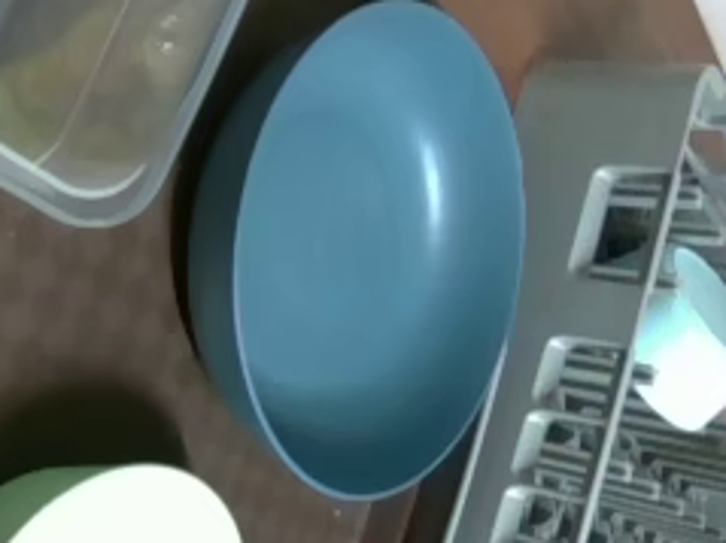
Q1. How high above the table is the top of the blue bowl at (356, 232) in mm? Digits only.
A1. 44

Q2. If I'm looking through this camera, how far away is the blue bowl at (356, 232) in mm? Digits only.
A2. 449

